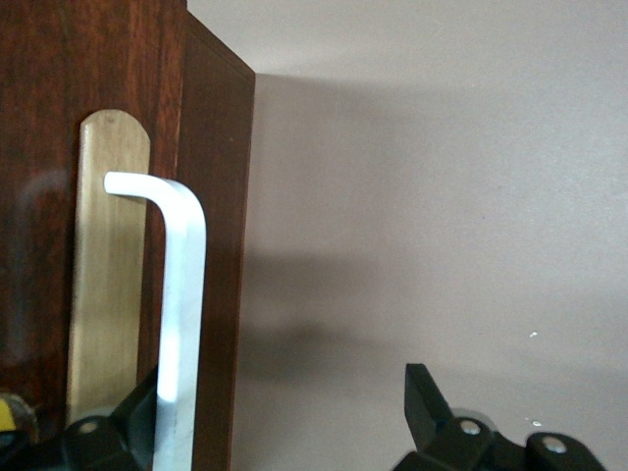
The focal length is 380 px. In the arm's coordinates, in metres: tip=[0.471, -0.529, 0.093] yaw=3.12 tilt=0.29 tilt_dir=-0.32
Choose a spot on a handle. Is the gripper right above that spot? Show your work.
Handle: pixel (183, 218)
Going straight down, the gripper lands at: (342, 328)
Gap right in the image ≈ -0.018 m
Gap up in the image ≈ 0.070 m
Image right, in the arm's axes = (cos(yaw), sin(yaw)) = (cos(3.12), sin(3.12)) = (-1.000, 0.022)
Image up, in the arm's axes = (-sin(yaw), cos(yaw)) = (-0.022, -1.000)
Move = gap right * image right + gap up * image up = -0.018 * (-1.000, 0.022) + 0.070 * (-0.022, -1.000) = (0.016, -0.070) m
New position = tip + move = (0.471, -0.529) + (0.016, -0.070) = (0.487, -0.599) m
Distance to move = sqrt(0.016^2 + (-0.070)^2) = 0.072 m
Lined up (within 0.02 m)? 0.072 >= 0.02, so no
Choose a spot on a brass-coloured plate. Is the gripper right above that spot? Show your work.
Brass-coloured plate: pixel (110, 226)
Going straight down, the gripper lands at: (342, 328)
Gap right in the image ≈ -0.052 m
Gap up in the image ≈ 0.069 m
Image right, in the arm's axes = (cos(yaw), sin(yaw)) = (cos(3.12), sin(3.12)) = (-1.000, 0.022)
Image up, in the arm's axes = (-sin(yaw), cos(yaw)) = (-0.022, -1.000)
Move = gap right * image right + gap up * image up = -0.052 * (-1.000, 0.022) + 0.069 * (-0.022, -1.000) = (0.050, -0.070) m
New position = tip + move = (0.471, -0.529) + (0.050, -0.070) = (0.521, -0.599) m
Distance to move = sqrt(0.050^2 + (-0.070)^2) = 0.086 m
Lined up (within 0.02 m)? 0.086 >= 0.02, so no
